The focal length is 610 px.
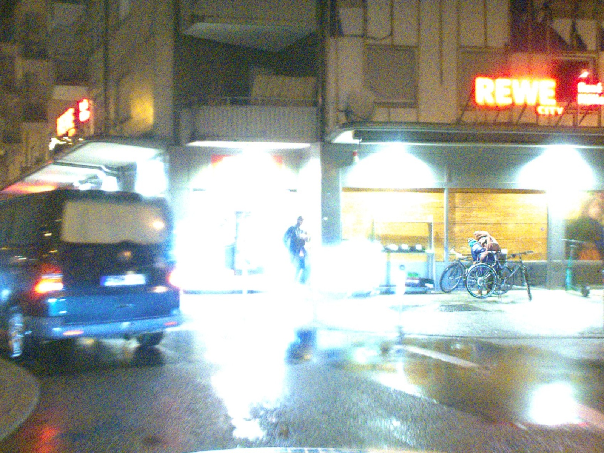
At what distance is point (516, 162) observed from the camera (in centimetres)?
1541

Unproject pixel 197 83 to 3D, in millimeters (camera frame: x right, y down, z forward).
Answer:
(-2707, -3531, 15669)

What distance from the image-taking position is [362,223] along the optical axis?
14.8m

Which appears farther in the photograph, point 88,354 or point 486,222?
point 486,222

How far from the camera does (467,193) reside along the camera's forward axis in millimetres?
15227

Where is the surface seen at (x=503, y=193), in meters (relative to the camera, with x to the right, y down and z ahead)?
(5.04, -0.78, 15.36)

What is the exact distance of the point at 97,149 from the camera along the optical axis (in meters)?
15.8

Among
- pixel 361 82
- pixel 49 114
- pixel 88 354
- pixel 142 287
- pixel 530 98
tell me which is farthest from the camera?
pixel 49 114

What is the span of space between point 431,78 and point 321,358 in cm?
710

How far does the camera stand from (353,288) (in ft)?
46.0

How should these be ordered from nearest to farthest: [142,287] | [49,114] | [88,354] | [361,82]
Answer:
[88,354] → [142,287] → [361,82] → [49,114]

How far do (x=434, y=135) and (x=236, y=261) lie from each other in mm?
7300

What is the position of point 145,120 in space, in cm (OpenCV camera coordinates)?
(-404, -262, 1569)

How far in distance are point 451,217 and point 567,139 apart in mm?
3119

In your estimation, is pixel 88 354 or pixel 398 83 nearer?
pixel 88 354

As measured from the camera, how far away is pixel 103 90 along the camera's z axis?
63.8ft

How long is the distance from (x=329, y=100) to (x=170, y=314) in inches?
350

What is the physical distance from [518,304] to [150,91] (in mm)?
9970

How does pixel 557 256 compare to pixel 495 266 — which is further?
pixel 557 256

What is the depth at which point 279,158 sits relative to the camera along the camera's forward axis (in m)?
15.7

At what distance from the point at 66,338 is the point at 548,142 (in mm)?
11246

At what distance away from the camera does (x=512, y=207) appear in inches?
606

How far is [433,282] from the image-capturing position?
48.0 feet
